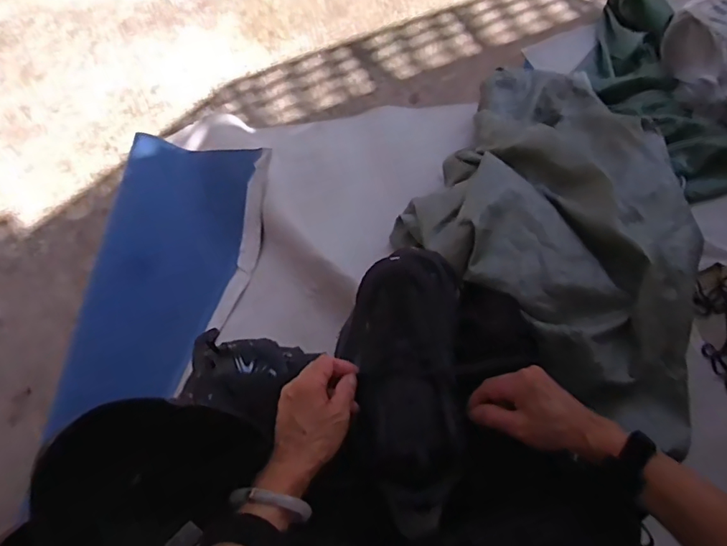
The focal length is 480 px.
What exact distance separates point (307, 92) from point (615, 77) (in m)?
0.821

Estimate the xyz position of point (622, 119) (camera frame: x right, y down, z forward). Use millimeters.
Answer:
(550, -325, 972)

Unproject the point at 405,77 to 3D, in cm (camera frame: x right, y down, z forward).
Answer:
(11.8, -52.8, 130.1)

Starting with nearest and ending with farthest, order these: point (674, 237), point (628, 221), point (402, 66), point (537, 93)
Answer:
point (628, 221) → point (674, 237) → point (537, 93) → point (402, 66)

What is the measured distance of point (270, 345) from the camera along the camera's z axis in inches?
26.91

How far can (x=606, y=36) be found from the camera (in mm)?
1304

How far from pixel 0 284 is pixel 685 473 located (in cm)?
126.7

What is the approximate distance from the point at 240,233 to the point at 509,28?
0.972 m

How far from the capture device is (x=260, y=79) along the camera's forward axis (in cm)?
133.2

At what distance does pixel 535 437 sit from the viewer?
0.435 meters

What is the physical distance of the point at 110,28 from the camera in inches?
57.39

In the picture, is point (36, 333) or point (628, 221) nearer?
point (628, 221)

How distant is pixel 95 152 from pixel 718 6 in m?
1.581

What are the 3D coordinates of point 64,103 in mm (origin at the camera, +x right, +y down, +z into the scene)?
(-768, -439, 1333)

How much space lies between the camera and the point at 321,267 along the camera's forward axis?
1.044 meters

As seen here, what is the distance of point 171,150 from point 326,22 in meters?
0.628

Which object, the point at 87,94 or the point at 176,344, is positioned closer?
the point at 176,344

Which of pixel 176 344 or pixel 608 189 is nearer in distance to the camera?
pixel 608 189

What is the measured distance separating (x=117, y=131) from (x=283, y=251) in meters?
0.588

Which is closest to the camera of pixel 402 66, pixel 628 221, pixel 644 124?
pixel 628 221

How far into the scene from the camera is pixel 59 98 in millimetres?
1342

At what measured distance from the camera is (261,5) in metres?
1.475

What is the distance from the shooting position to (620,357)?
2.343 feet
